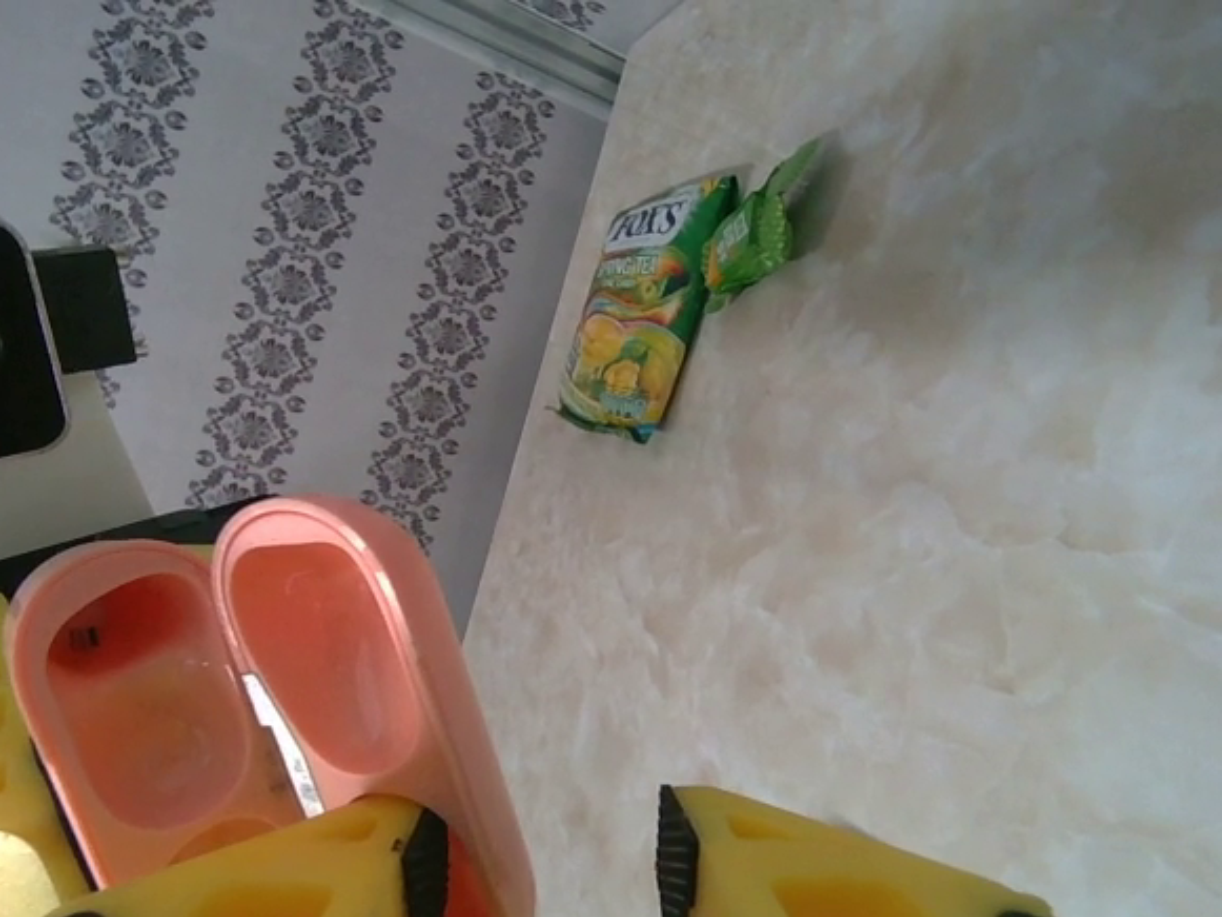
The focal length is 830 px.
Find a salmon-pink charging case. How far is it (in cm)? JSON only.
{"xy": [135, 640], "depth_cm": 9.5}
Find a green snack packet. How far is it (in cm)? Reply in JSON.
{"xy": [751, 242], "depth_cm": 37.7}
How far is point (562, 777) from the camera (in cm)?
46.8
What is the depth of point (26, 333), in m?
0.141
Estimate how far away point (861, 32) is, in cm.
37.0
